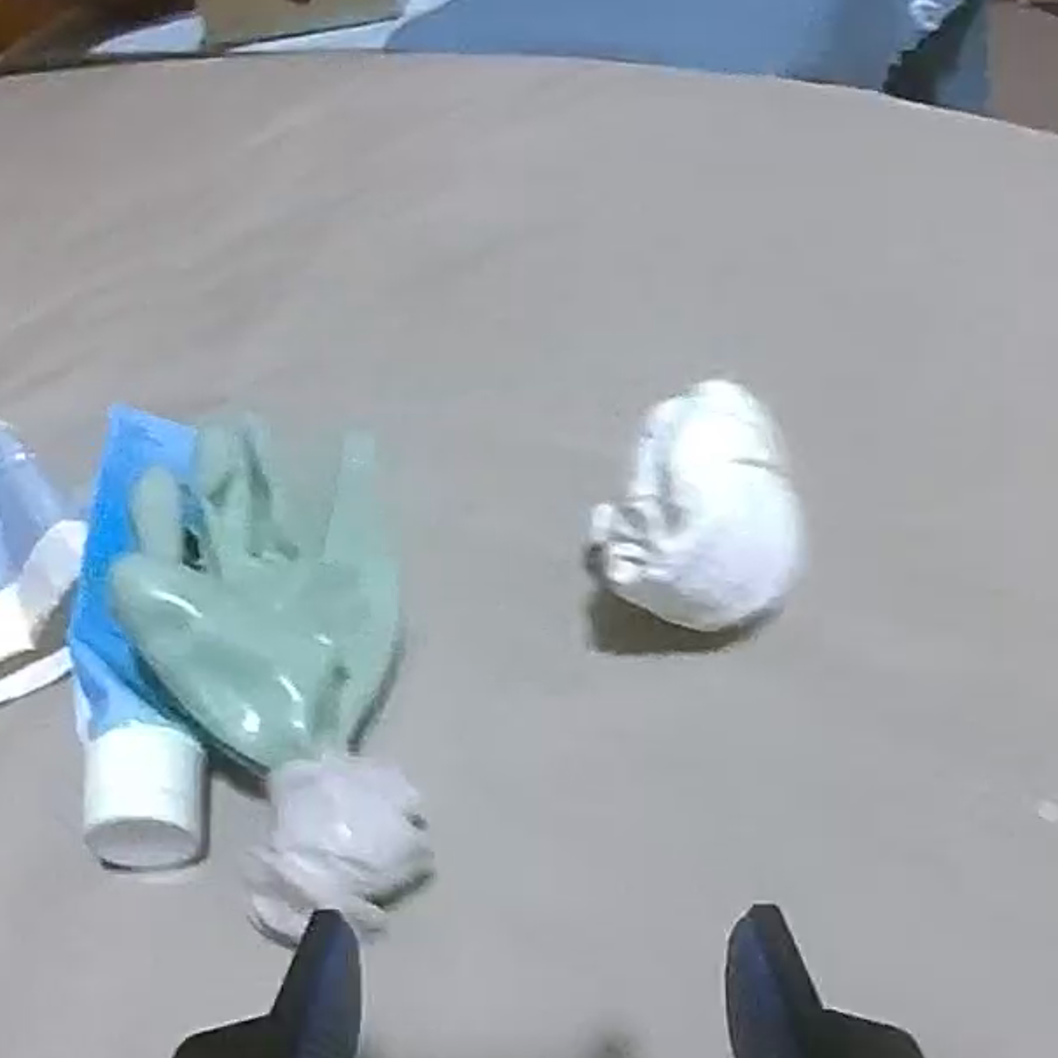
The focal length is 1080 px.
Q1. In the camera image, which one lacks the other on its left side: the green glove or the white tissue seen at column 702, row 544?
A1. The green glove

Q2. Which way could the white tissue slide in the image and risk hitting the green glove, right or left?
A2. Left

